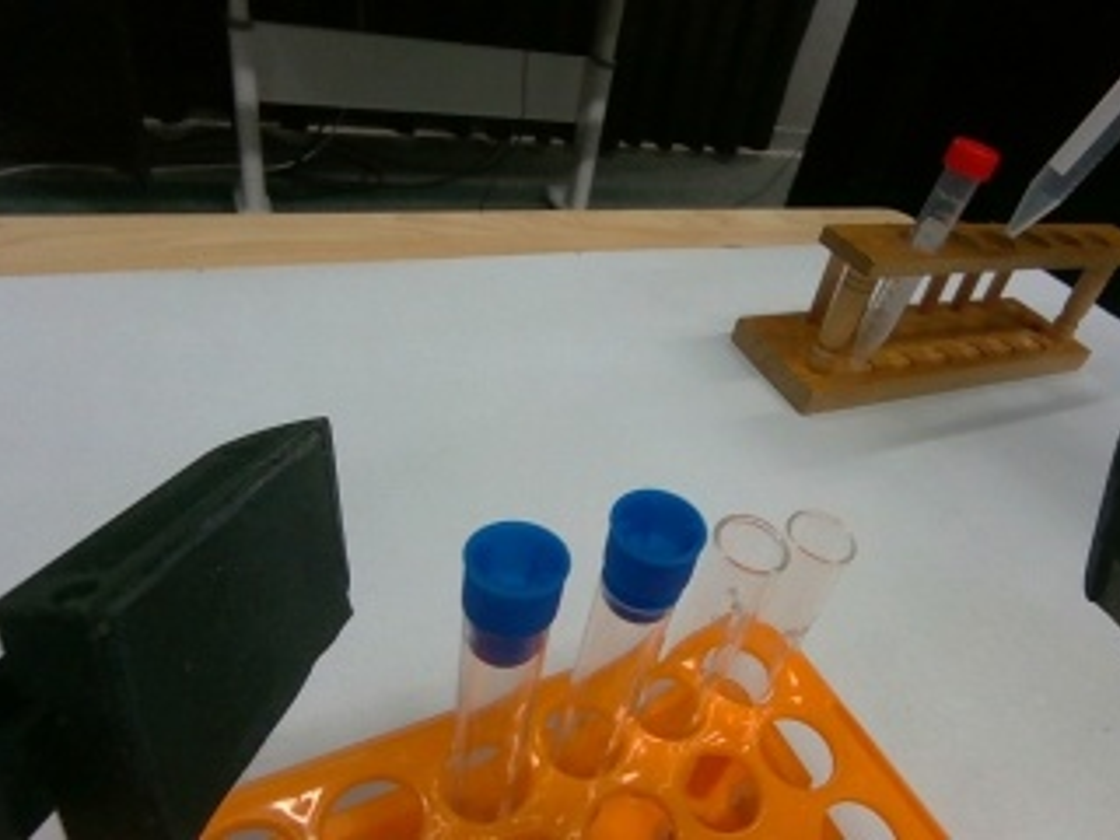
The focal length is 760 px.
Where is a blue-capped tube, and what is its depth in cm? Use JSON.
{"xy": [656, 526], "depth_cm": 12.8}
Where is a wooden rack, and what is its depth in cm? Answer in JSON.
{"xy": [971, 341], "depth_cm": 45.4}
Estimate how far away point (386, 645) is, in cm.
22.6
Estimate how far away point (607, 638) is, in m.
0.135
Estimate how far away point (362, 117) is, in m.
2.047
